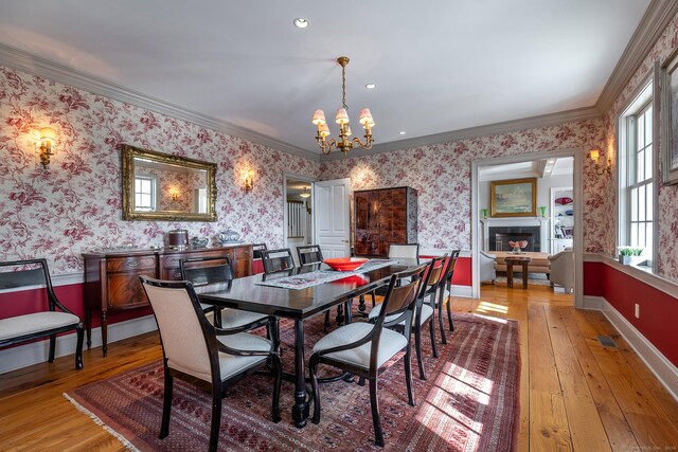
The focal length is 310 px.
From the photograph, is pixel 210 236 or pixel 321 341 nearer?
pixel 321 341

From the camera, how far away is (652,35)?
7.57 ft

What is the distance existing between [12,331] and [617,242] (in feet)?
17.5

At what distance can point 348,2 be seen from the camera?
6.72ft

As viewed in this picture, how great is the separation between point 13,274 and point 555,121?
5.93 metres

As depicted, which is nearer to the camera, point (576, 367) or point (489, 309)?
point (576, 367)

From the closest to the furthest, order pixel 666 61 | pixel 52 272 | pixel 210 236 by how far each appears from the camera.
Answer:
pixel 666 61, pixel 52 272, pixel 210 236

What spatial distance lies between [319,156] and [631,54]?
4.47 m

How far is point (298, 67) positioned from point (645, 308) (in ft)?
11.7

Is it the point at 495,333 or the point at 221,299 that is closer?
the point at 221,299

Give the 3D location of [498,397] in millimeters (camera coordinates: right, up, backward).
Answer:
(1011, -1088, -1990)

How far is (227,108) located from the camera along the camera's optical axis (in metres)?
3.80

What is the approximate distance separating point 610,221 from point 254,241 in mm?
4552

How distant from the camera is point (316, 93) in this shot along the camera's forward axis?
3398 millimetres

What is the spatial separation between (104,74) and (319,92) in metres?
2.02

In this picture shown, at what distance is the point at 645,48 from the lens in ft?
8.04

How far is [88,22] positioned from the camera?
220cm

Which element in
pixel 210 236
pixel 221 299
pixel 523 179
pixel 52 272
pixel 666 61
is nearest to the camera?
pixel 221 299

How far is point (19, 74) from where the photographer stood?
259 centimetres

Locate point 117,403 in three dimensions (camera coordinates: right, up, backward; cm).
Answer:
(-141, -113, -199)

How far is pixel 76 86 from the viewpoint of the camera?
2904mm

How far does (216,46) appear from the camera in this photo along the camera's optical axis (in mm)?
2520

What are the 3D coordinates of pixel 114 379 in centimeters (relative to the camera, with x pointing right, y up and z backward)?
(-165, -113, -231)
